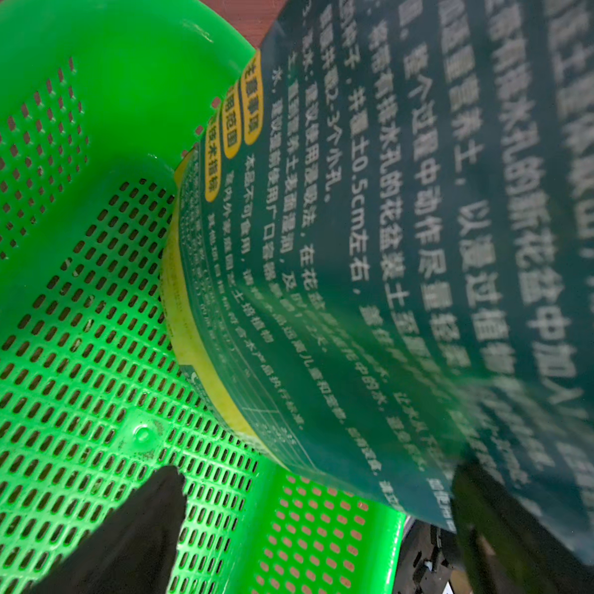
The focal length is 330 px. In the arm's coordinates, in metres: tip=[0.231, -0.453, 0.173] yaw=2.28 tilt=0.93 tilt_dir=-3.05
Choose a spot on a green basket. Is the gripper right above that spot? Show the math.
Green basket: pixel (17, 401)
Spot straight below the gripper: (165, 426)
Gap right in the picture ≈ -0.075 m
Gap up in the picture ≈ 0.017 m
Picture right, in the arm's axes = (cos(yaw), sin(yaw)) = (cos(2.28), sin(2.28)) = (-0.651, 0.759)
Picture up, in the arm's axes = (-sin(yaw), cos(yaw)) = (-0.759, -0.651)
Move = gap right × picture right + gap up × picture up = -0.075 × (-0.651, 0.759) + 0.017 × (-0.759, -0.651) = (0.036, -0.068) m
Target = tip + move = (0.231, -0.453) + (0.036, -0.068) = (0.267, -0.521) m
Length of the move = √(0.036² + (-0.068)²) = 0.077 m
Lined up (within 0.02 m)? 0.077 ≥ 0.02, so no
